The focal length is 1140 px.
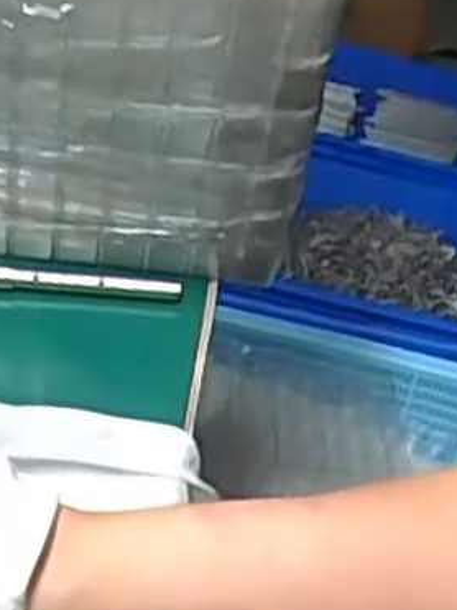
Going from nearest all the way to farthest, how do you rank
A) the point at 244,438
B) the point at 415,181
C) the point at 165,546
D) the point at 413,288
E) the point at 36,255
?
the point at 165,546, the point at 36,255, the point at 244,438, the point at 413,288, the point at 415,181

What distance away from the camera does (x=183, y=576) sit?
13.44 inches

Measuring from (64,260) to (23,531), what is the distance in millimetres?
193

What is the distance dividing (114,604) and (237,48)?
0.733ft

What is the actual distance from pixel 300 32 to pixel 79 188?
0.11m

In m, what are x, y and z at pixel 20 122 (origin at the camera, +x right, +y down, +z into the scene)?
(-0.083, -0.073, 0.457)

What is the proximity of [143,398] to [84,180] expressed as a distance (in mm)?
121

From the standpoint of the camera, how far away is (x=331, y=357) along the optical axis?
89.8 cm

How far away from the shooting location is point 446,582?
35.6 centimetres

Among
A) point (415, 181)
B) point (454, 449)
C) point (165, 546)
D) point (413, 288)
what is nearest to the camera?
point (165, 546)

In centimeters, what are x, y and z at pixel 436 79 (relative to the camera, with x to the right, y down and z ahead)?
(31.4, -34.1, 181.8)

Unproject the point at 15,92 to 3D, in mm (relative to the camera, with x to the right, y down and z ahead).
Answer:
(-84, -83, 449)

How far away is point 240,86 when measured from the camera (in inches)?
17.94

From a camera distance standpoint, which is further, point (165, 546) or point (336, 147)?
point (336, 147)

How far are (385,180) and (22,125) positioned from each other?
120.9 cm

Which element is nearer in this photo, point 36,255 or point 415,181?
point 36,255

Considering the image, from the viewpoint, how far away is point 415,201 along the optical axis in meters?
1.63

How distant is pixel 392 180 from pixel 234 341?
0.80m

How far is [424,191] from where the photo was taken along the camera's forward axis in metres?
1.64

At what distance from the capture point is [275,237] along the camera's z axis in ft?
1.65

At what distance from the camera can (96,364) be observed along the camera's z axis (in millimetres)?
524

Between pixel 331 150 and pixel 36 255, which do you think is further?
pixel 331 150

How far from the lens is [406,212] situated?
5.307ft
